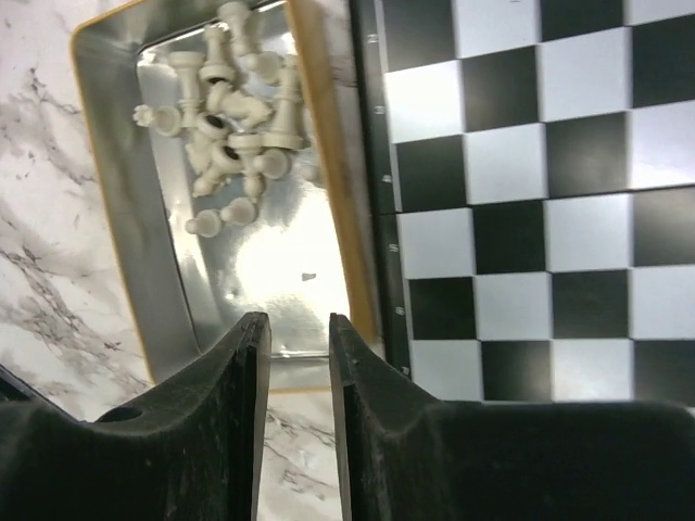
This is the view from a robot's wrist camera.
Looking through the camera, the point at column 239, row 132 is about 24 cm away.
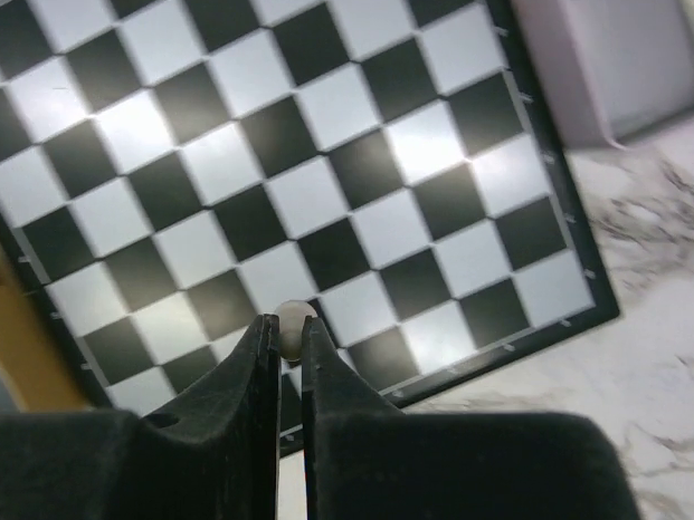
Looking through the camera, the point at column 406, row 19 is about 23 cm away.
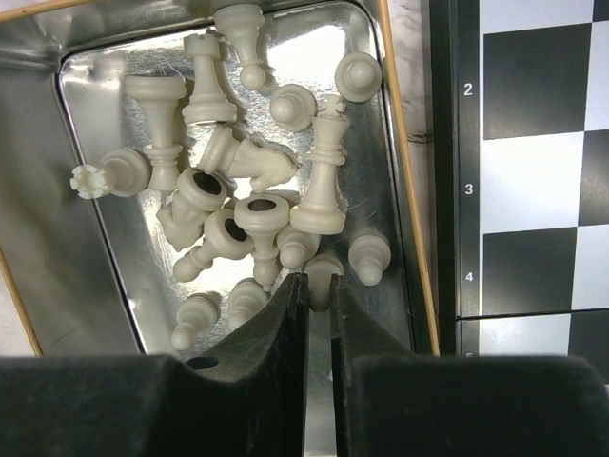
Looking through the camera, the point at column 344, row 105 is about 14 cm away.
